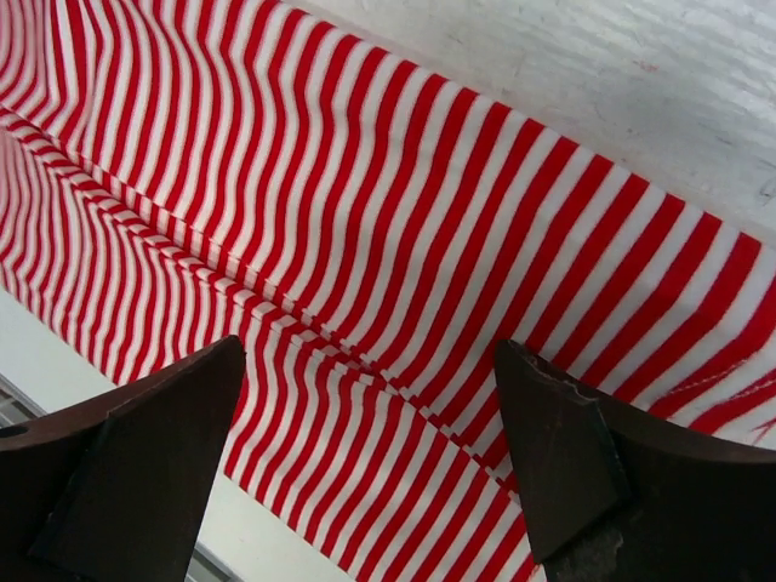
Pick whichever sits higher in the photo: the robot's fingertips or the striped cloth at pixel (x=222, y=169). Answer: the striped cloth at pixel (x=222, y=169)
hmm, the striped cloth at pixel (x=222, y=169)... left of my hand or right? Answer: left
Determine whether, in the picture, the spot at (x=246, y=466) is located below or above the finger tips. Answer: below
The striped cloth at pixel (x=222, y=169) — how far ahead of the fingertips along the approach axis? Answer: 6.8 centimeters
